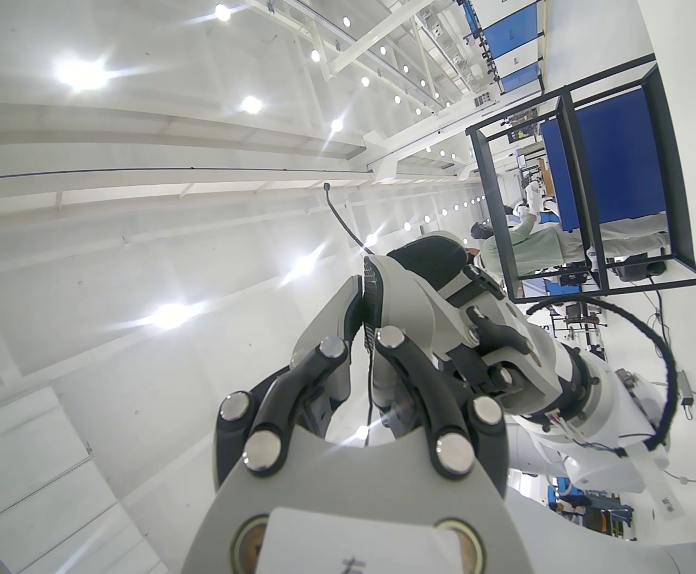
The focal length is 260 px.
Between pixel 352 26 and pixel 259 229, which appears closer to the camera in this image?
pixel 259 229

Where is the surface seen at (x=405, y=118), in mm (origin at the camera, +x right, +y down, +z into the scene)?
(1141, -3539, 5868)

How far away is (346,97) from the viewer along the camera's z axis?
4722mm

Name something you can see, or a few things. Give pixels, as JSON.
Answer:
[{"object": "zip tie", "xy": [343, 218]}]

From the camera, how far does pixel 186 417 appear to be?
9.730 ft

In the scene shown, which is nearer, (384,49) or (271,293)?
(271,293)

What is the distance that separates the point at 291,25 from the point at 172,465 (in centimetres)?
622.3

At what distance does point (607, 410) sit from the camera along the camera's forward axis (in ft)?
0.55

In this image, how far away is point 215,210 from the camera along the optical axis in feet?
10.71

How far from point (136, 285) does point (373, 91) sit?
5.45 metres

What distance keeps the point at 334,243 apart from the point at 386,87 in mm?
3759

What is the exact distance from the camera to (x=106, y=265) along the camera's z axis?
8.390 feet

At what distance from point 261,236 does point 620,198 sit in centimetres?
359.8

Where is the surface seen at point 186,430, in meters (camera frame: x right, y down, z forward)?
(-2.075, 1.919, 2.957)

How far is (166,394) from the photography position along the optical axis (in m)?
2.85

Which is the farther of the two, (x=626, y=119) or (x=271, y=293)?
(x=271, y=293)

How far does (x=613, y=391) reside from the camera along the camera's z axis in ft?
0.56

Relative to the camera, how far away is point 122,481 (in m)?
2.51
